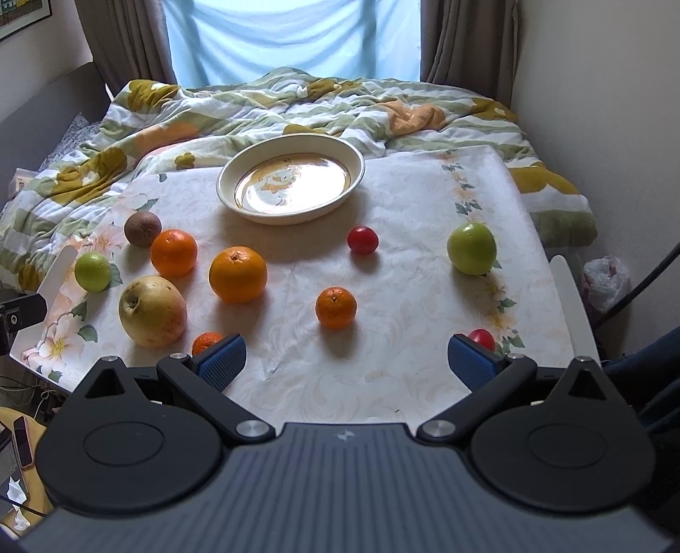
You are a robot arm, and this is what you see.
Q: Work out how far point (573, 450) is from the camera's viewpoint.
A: 1.6 in
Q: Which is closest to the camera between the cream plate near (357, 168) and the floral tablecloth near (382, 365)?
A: the floral tablecloth
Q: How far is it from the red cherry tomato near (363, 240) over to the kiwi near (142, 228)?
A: 10.9 in
